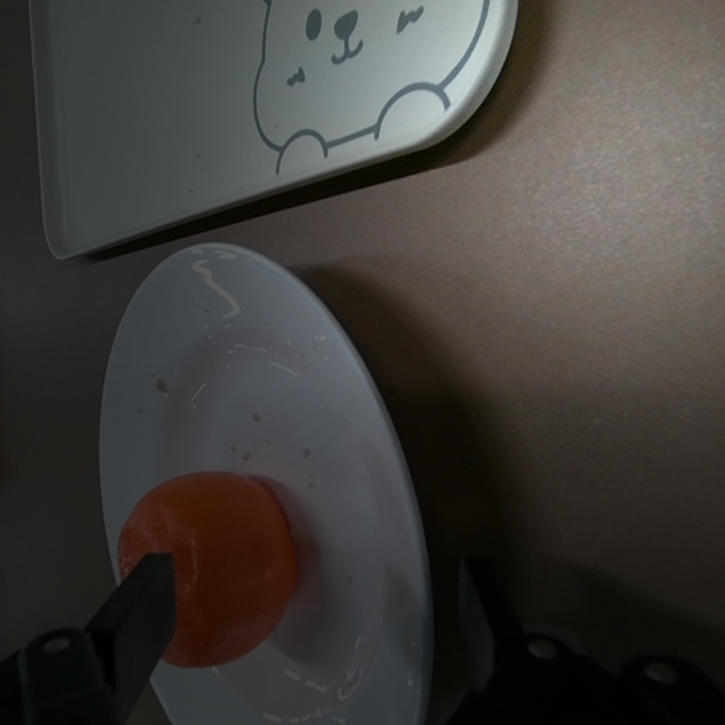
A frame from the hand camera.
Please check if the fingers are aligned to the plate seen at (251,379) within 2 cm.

no

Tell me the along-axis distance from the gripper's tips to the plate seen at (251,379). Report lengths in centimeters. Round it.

about 10 cm

